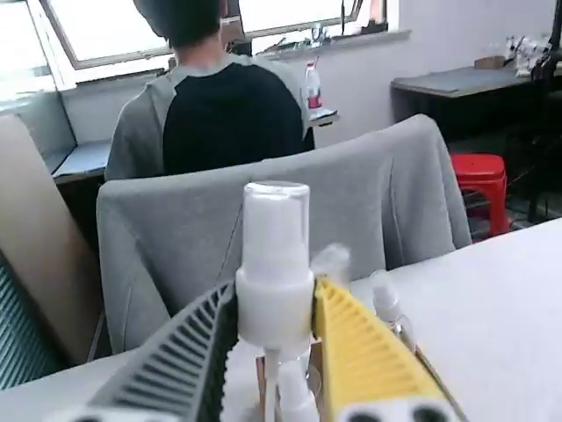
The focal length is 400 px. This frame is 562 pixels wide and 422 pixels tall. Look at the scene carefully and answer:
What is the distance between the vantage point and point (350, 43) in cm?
209.5

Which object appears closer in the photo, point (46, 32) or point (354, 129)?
point (46, 32)

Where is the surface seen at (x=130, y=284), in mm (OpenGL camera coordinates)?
(-184, -87, -484)

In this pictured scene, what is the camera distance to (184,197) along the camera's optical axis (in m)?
0.464

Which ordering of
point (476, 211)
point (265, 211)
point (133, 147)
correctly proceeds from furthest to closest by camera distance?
1. point (476, 211)
2. point (133, 147)
3. point (265, 211)

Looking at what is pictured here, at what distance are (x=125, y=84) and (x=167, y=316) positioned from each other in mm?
1751

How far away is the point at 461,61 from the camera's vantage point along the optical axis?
2.231m

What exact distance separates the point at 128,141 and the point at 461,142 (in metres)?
1.722

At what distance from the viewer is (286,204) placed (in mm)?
115

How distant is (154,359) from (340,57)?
2.232 m

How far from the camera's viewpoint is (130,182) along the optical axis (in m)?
0.472

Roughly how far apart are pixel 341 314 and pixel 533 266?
52.4 centimetres

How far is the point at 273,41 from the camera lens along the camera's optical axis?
6.995 ft

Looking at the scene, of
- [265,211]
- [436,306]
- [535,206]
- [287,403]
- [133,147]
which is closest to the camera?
[265,211]

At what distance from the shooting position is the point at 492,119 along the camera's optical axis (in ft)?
6.502

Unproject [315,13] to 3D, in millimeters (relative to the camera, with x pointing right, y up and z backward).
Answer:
(185, 1065, -2131)

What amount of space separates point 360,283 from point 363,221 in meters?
0.089

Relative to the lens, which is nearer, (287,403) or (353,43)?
(287,403)

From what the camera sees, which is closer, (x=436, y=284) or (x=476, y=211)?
(x=436, y=284)

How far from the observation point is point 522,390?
1.206 ft

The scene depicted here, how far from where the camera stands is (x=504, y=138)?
1971 millimetres

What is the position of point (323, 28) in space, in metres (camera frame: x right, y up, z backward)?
(0.226, 0.983, -2.125)

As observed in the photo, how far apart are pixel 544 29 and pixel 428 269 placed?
240.5cm
